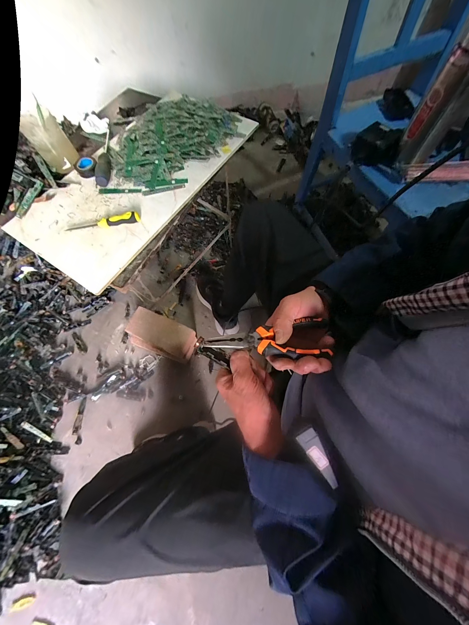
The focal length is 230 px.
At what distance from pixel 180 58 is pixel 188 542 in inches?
54.79

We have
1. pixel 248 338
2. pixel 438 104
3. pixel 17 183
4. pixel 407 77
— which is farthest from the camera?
pixel 407 77

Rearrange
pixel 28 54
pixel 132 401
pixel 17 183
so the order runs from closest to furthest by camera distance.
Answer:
pixel 17 183 < pixel 132 401 < pixel 28 54

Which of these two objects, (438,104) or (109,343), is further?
(109,343)

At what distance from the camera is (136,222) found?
472mm

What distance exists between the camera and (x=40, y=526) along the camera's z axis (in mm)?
625

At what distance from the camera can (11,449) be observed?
0.67 meters

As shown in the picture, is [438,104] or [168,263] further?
[168,263]

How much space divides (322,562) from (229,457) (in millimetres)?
177

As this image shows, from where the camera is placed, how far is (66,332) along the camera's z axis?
0.83m

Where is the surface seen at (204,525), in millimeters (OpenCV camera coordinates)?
(-38, 264, 284)

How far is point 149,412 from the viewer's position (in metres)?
0.76

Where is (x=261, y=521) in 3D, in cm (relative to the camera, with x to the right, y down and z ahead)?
(2.7, 20.9, 22.9)

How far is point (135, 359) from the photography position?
32.36 inches

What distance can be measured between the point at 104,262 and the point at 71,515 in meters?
0.39

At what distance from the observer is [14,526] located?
61.1 centimetres

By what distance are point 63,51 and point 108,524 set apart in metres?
1.50

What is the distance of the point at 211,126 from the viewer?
53.8cm

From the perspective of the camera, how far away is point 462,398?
170 mm

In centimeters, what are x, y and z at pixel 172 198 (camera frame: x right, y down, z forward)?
(-13.5, -25.1, 50.3)

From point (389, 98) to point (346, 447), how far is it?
736mm

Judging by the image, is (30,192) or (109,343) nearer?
(30,192)

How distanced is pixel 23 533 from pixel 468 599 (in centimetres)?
95.4
